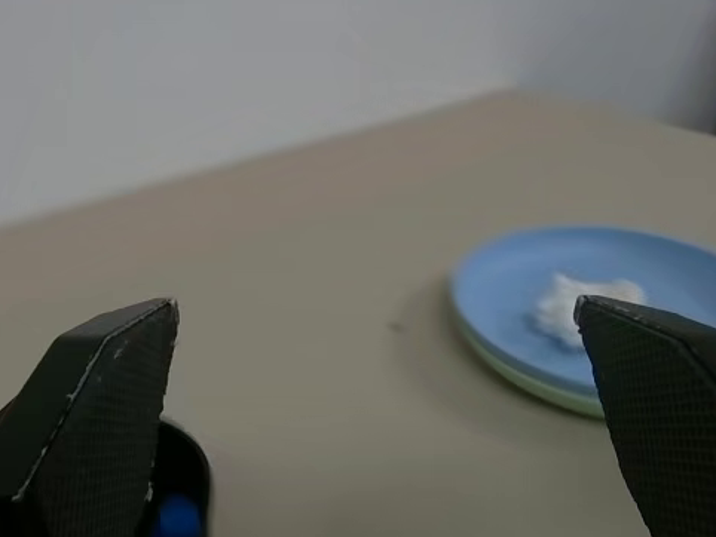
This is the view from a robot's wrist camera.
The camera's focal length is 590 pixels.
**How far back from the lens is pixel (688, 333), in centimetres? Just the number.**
7.8

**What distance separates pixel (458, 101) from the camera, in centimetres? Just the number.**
84.3

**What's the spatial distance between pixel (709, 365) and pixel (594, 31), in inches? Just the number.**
38.5

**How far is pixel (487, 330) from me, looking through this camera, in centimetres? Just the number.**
35.4

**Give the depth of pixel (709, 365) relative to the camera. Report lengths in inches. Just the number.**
2.8

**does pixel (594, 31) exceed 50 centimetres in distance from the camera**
Yes

